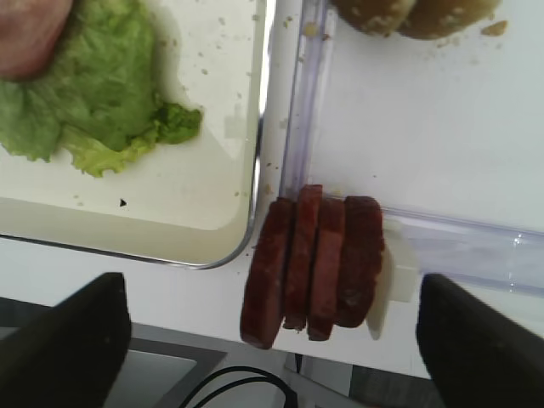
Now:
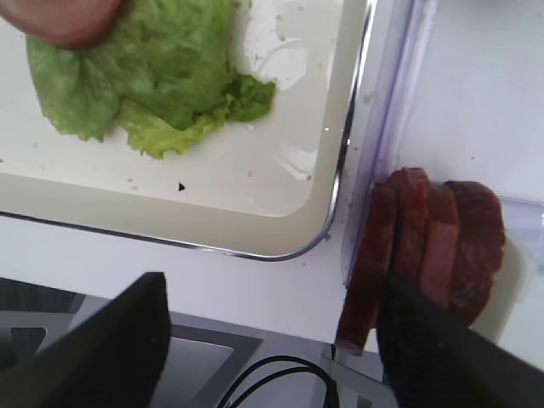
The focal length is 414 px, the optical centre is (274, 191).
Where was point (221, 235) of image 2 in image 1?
[156, 246]
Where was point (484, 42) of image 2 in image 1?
[376, 77]
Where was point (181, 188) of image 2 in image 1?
[122, 203]
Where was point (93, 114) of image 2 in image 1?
[38, 137]
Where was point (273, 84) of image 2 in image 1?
[198, 111]
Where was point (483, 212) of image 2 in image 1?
[366, 222]
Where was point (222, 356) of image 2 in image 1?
[184, 368]
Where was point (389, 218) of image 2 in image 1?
[282, 227]
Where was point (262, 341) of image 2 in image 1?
[225, 354]
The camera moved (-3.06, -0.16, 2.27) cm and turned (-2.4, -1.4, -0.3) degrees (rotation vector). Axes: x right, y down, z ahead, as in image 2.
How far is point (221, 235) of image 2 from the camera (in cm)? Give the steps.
Match in image 1: (156, 246)
Lens distortion: small
Without the rotation = (156, 246) rotated by (2.4, 1.4, 0.3) degrees = (167, 228)
Shift in x = 167 - 221 = -54 px
Pixels from centre = 167 - 274 = -107 px
Depth = (focal length · move right - pixels from centre · move ahead) / shift = (414 · (-3.06) - (-107) · 2.27) / (-54) = (-1266.84 - (-242.89)) / (-54) = -1023.95 / (-54) = 19.0 cm
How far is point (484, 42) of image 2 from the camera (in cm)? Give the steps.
Match in image 1: (376, 77)
Lens distortion: small
Without the rotation = (376, 77) rotated by (2.4, 1.4, 0.3) degrees = (389, 58)
Shift in x = 389 - 484 = -95 px
Pixels from centre = 389 - 274 = 115 px
Depth = (focal length · move right - pixels from centre · move ahead) / shift = (414 · (-3.06) - 115 · 2.27) / (-95) = (-1266.84 - 261.05) / (-95) = -1527.89 / (-95) = 16.1 cm
